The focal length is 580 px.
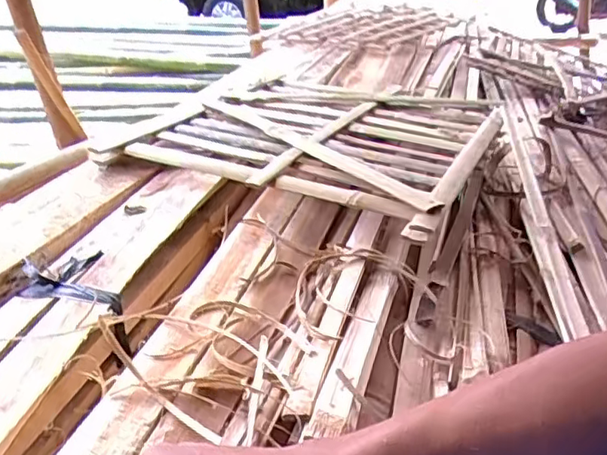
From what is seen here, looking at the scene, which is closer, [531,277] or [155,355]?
[155,355]

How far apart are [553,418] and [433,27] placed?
1.42 meters

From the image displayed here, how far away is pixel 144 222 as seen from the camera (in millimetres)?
689

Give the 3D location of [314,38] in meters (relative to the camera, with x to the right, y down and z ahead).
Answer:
(0.027, -0.487, 1.501)

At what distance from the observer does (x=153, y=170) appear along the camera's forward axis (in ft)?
2.68

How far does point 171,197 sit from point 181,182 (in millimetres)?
48

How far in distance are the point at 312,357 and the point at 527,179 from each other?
0.47 meters

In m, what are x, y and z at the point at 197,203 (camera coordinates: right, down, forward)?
(-0.135, -0.031, 0.746)

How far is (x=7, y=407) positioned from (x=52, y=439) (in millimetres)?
64

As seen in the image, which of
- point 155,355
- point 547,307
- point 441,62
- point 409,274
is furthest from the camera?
point 441,62

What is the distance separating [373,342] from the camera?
21.94 inches

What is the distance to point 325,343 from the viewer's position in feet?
1.75

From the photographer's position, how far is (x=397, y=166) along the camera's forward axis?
2.543ft

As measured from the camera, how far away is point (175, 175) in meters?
0.81

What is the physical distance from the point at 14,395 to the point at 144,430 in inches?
4.40

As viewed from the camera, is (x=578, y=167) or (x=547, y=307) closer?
(x=547, y=307)

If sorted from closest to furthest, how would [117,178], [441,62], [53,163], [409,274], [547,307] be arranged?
[409,274] → [547,307] → [117,178] → [53,163] → [441,62]

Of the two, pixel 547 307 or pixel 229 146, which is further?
pixel 229 146

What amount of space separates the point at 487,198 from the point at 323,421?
1.650 feet

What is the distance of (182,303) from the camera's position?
0.58 meters

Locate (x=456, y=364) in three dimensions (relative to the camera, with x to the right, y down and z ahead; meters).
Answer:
(0.148, 0.133, 0.564)

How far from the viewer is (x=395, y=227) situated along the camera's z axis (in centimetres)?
69.4

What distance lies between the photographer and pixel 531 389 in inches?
10.89
